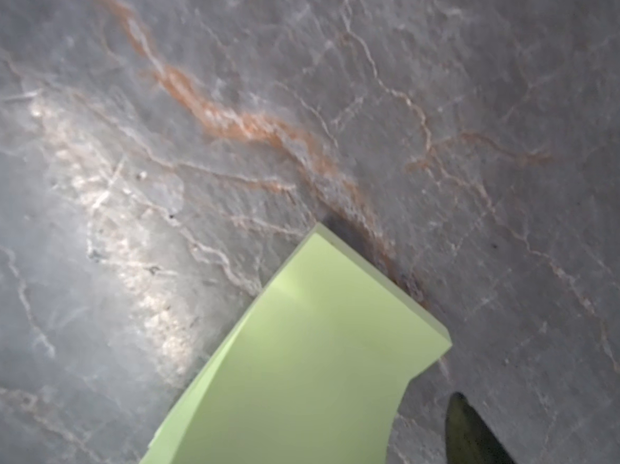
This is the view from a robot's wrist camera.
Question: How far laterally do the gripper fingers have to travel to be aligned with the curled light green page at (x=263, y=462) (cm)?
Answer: 2.1 left

